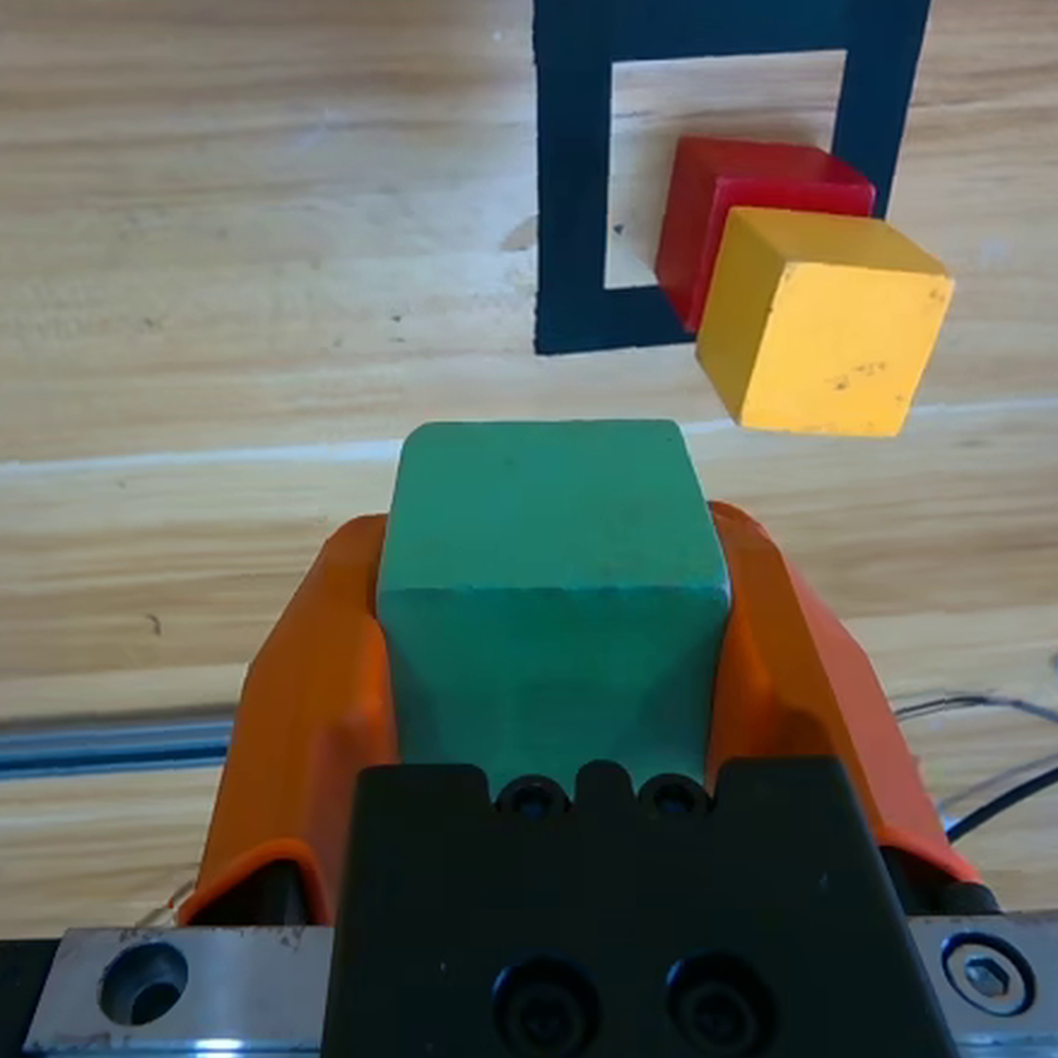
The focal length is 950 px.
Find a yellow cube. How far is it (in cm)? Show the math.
Location: (827, 304)
Endpoints: (708, 312), (935, 336)
Size in pixels = sqrt((935 - 708)**2 + (336 - 312)**2) = 228 px
True size ~ 5.2 cm
Depth = focal length * true size / size in pixels = 950 * 5.2 / 228 = 21.7 cm
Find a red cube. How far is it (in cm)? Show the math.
Location: (719, 172)
Endpoints: (658, 255), (819, 147)
Size in pixels = sqrt((819 - 658)**2 + (255 - 147)**2) = 194 px
True size ~ 5.0 cm
Depth = focal length * true size / size in pixels = 950 * 5.0 / 194 = 24.5 cm
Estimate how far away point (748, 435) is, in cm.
31.2
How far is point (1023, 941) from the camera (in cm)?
7.4
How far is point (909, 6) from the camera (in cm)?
24.3
